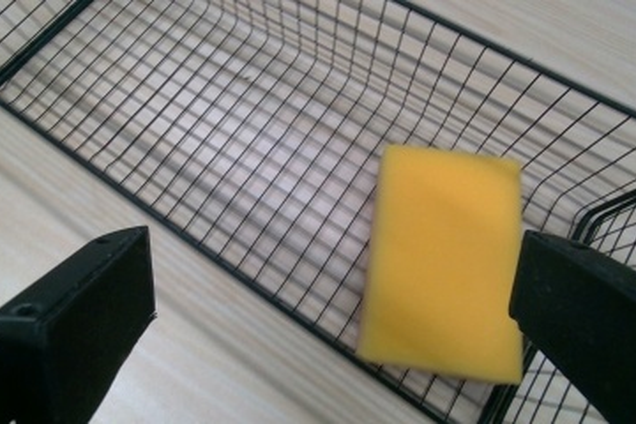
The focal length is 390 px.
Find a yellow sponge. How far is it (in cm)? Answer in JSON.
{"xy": [437, 324], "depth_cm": 16.7}
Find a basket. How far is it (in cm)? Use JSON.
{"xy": [228, 105], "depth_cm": 24.8}
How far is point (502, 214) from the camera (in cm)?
18.2
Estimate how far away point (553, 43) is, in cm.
25.1
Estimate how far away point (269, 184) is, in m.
0.229
